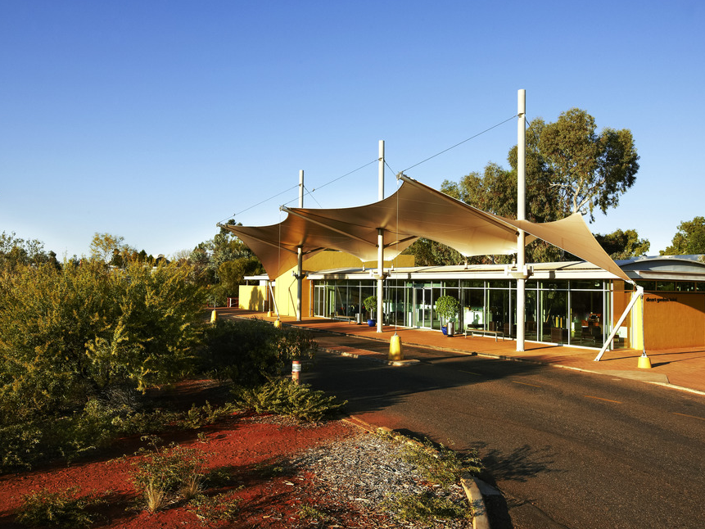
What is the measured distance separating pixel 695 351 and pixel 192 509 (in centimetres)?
2157

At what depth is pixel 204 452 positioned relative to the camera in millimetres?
6922

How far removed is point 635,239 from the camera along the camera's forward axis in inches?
2368

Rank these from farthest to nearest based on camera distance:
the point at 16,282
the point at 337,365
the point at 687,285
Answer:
1. the point at 687,285
2. the point at 337,365
3. the point at 16,282

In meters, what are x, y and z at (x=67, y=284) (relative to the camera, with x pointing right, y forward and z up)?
(-4.69, 8.71, -0.33)

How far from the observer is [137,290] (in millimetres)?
9188

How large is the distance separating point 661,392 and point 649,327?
9305 millimetres

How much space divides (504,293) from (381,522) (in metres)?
21.9

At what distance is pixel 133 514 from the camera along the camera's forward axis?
494 centimetres

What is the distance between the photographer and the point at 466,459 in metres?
6.49

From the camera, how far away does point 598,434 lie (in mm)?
8656

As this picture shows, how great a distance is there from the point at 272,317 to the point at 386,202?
19475 mm

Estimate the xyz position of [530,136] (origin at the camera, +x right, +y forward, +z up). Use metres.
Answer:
(14.97, 45.89, 10.82)

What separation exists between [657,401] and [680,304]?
12.4 meters

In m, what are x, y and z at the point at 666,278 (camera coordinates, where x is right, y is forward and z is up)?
(11.23, 19.68, -0.48)

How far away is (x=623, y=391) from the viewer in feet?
41.4

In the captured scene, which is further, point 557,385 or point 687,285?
point 687,285

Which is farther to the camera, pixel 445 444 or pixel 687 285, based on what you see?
pixel 687 285

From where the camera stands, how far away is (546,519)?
5.41m

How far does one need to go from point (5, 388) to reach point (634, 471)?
870 cm

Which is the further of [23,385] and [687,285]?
[687,285]

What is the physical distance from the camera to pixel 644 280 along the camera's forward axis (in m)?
20.8

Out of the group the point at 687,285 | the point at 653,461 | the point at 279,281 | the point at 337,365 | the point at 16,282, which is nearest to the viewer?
the point at 653,461
